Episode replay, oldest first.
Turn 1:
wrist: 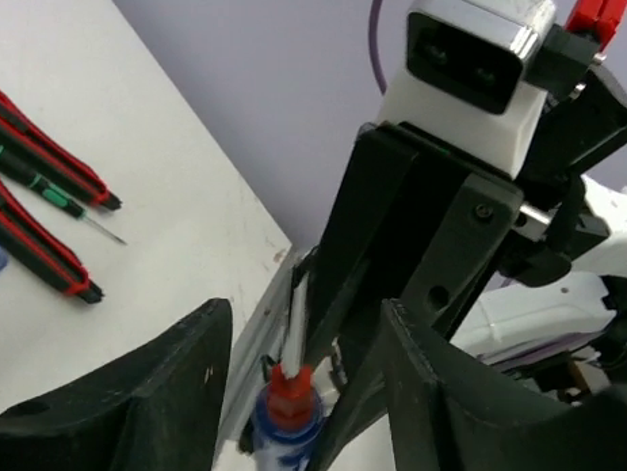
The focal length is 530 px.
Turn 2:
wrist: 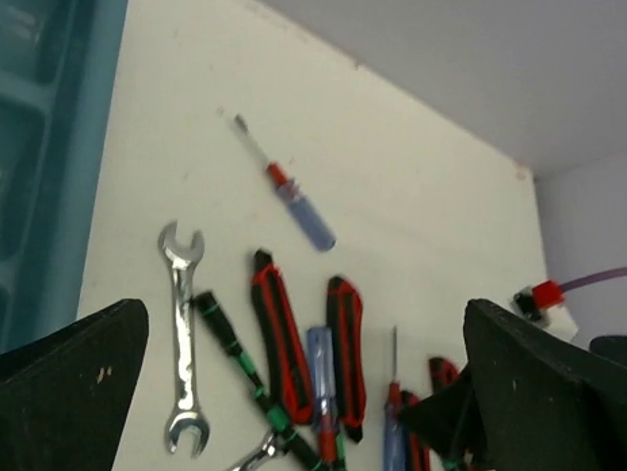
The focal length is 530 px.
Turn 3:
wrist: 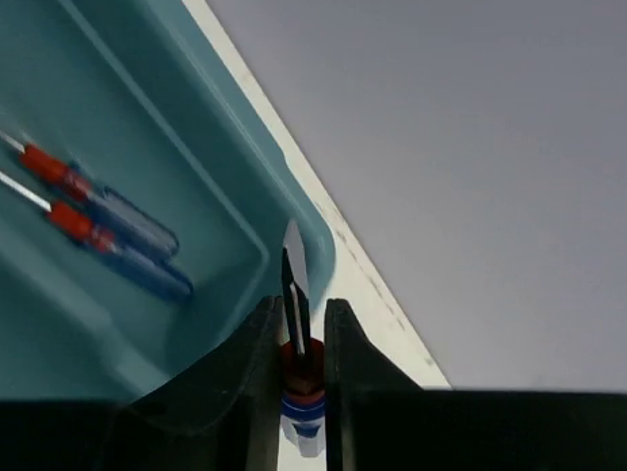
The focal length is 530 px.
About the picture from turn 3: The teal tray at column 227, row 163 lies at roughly 0.304m from the camera.
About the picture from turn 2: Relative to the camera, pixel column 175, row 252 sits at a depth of 0.431m.
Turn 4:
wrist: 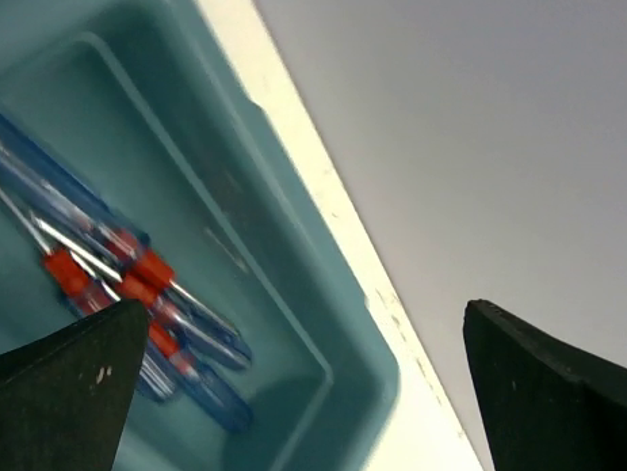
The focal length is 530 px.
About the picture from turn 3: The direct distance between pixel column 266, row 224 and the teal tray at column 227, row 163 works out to 0.049m.
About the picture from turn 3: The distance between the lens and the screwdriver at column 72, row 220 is 0.285m.
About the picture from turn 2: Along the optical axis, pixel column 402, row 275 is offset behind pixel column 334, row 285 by 0.091m.
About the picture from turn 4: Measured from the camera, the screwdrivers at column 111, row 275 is 0.262m away.
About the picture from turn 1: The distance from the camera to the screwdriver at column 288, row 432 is 0.171m.
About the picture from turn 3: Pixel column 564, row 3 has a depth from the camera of 0.297m.
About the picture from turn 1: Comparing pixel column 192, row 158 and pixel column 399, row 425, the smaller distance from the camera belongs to pixel column 399, row 425.
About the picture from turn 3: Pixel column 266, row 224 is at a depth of 0.333m.
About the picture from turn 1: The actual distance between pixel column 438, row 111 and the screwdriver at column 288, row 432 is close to 0.124m.
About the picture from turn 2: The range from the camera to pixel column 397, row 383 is 0.547m.
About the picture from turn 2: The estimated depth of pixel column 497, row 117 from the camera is 0.791m.
